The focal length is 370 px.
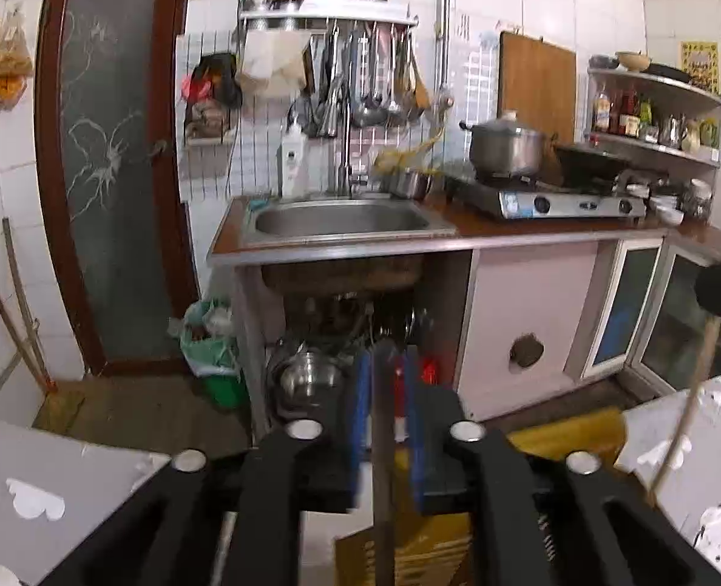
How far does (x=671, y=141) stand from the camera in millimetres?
1148

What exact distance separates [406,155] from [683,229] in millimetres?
1170

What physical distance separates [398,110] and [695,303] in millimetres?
1318

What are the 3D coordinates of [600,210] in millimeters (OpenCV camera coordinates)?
(778, -259, 1018)

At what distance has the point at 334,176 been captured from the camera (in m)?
1.26

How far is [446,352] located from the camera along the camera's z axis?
3.553 ft

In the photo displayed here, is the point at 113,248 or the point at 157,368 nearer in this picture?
the point at 113,248

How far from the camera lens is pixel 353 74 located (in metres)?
1.09

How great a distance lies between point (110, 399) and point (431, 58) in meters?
1.86

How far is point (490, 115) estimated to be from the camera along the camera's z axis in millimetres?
1314

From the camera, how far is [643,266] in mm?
1095

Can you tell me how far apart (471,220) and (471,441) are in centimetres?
99.3

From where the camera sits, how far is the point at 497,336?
3.635 ft

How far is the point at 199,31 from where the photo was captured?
949 mm

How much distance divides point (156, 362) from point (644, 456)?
1667mm

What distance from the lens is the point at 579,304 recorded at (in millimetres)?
1173

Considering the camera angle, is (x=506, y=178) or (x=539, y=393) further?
(x=539, y=393)

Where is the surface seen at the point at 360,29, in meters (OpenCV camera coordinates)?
(-0.014, -0.868, 1.022)

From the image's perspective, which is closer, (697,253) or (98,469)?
(98,469)

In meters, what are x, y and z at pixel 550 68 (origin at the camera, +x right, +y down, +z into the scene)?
(0.808, -0.956, 1.245)

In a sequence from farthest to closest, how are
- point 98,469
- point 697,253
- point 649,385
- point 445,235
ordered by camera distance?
point 649,385, point 697,253, point 445,235, point 98,469

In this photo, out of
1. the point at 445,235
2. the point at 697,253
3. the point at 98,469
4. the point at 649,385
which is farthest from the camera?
the point at 649,385

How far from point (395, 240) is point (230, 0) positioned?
1.00 metres
